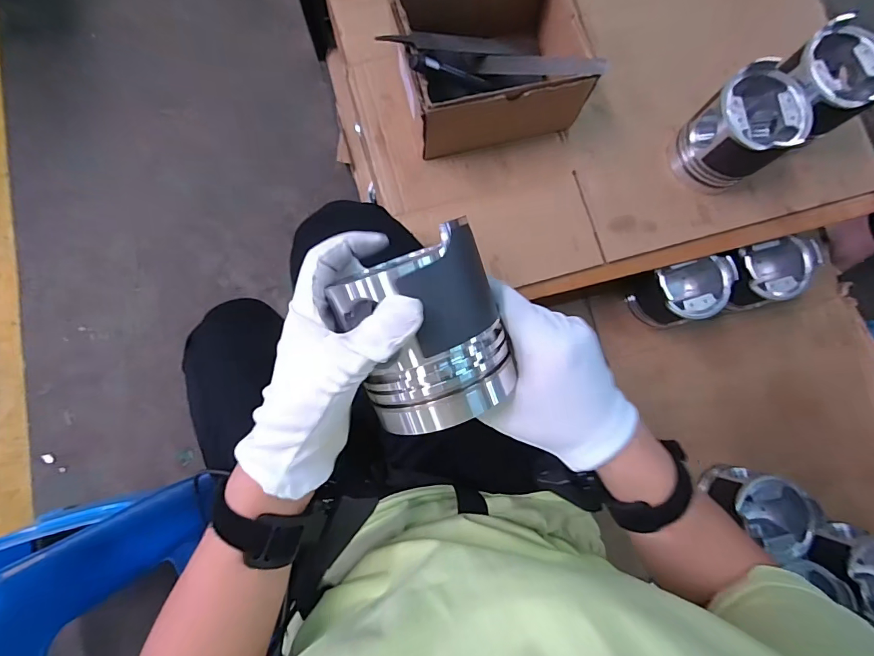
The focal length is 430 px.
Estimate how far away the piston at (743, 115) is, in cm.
48.8
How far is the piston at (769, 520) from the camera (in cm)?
54.3
